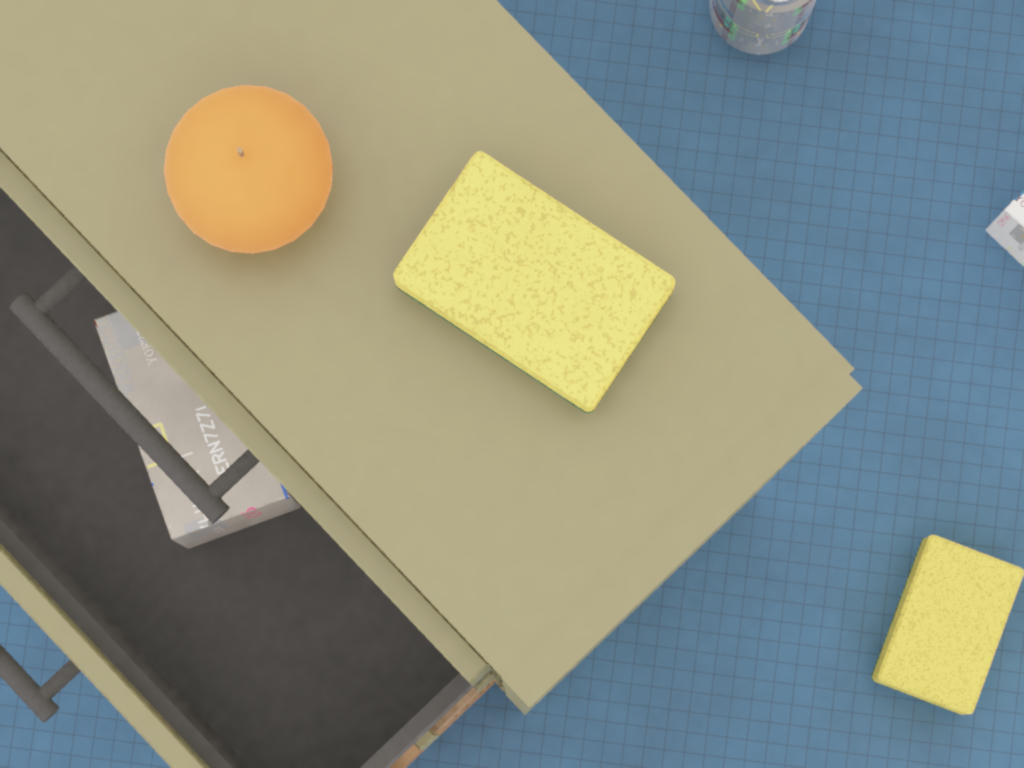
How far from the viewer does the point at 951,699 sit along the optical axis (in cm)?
188.9

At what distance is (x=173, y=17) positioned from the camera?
52.66 inches

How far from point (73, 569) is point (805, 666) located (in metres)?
0.57

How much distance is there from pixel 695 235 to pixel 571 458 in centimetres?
11.3

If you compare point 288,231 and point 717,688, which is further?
point 717,688

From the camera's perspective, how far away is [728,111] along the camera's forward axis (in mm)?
1972

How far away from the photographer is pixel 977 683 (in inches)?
74.40

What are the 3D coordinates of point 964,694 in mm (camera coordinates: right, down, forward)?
(284, 195, 1889)

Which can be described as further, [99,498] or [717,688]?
[717,688]

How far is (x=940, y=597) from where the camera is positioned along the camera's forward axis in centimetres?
189.6

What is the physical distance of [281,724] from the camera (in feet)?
5.06

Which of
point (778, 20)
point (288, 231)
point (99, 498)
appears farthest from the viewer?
point (778, 20)

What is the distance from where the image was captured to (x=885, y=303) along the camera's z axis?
6.422 feet

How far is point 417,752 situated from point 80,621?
403 mm

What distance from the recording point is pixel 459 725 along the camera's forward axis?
1.93 meters

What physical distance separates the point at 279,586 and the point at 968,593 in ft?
1.76

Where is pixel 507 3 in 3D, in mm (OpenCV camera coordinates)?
(-3, -251, 1980)
